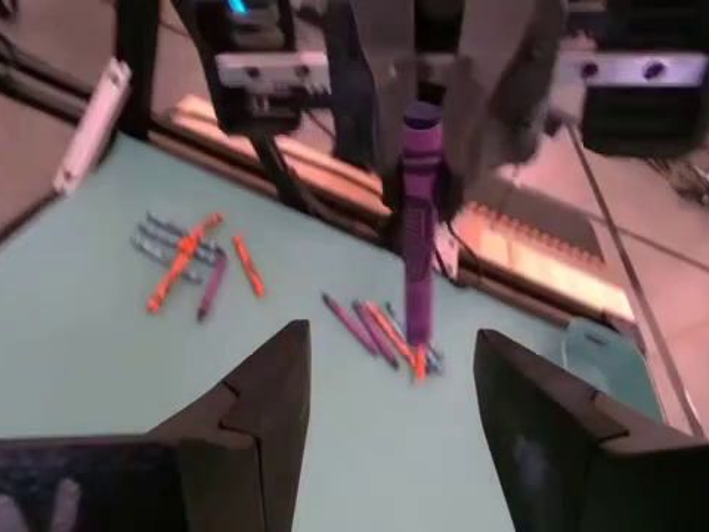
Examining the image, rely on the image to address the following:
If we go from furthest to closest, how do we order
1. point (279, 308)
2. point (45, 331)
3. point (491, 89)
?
point (279, 308), point (45, 331), point (491, 89)

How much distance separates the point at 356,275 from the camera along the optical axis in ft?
1.878

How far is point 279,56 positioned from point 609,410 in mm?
171

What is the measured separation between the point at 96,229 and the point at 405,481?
381 mm

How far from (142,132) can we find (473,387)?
1.594ft

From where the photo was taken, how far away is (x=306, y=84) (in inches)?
7.82

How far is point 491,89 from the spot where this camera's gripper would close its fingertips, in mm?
81

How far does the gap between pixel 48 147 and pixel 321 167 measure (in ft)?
1.096

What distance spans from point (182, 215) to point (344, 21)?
0.404 m

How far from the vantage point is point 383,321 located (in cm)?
53.4

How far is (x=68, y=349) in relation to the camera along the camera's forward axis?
0.383 m

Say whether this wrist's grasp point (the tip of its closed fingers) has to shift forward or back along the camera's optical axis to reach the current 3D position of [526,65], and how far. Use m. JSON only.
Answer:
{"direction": "forward", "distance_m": 0.036}

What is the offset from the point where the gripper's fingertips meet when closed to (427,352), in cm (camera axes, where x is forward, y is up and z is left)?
(42.0, -7.6, -7.1)

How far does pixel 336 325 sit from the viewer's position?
1.663 ft

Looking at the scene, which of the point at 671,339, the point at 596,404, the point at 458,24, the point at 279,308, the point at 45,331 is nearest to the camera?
the point at 596,404

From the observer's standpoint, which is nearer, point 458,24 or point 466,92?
point 466,92

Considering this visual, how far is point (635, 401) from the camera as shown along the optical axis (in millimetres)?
563

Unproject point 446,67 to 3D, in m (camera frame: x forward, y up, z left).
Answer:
(0.168, 0.070, -0.032)

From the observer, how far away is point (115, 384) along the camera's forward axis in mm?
378

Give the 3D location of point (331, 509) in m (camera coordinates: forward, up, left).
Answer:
(0.374, -0.192, 0.018)

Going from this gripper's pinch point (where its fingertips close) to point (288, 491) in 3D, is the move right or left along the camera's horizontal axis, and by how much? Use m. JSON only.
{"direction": "left", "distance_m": 0.021}

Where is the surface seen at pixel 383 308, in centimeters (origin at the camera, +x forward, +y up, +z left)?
(55.2, -4.9, -3.3)

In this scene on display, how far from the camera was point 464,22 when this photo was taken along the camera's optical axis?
0.152 metres

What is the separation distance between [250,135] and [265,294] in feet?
1.010

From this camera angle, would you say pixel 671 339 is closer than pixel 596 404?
No

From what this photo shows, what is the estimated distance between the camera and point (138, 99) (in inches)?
21.23

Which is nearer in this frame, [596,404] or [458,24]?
[596,404]
